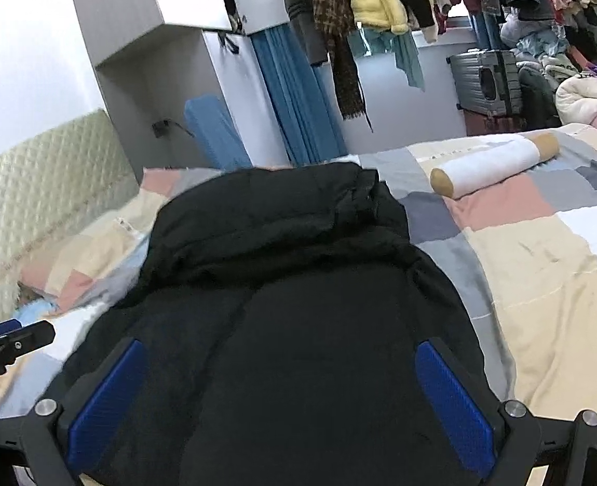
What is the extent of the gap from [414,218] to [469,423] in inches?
21.23

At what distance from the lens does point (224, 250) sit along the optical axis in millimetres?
472

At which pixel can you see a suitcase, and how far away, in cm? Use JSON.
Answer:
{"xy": [486, 76], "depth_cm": 144.6}

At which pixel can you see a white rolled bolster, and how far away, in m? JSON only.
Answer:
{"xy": [491, 163], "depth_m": 0.580}

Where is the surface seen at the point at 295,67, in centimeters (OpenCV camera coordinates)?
(-0.6, -125.8, 205.3)

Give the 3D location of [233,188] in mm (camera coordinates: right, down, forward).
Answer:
(-105, -87, 505)

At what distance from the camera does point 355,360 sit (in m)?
0.295

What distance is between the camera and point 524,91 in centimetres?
140.2

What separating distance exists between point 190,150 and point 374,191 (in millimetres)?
1518

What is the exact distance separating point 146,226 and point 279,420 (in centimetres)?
88.4

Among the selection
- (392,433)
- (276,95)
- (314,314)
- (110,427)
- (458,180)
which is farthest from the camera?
(276,95)

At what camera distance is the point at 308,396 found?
0.264 meters

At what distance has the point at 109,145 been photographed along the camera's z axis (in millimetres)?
1230

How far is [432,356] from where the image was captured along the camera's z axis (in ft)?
0.323

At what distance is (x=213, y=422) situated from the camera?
0.252 metres

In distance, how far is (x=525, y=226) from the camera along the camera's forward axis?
44.9 centimetres

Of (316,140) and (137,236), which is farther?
(316,140)

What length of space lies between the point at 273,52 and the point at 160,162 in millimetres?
1158

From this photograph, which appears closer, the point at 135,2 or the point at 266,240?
the point at 266,240
